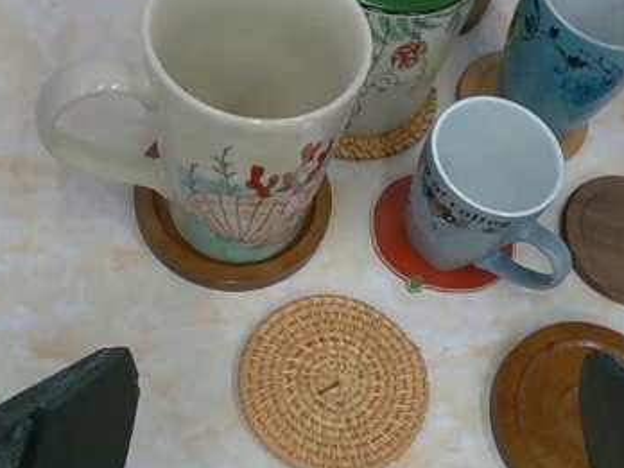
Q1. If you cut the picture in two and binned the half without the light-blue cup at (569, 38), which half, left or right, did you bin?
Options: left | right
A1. left

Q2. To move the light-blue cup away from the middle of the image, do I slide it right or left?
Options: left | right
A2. right

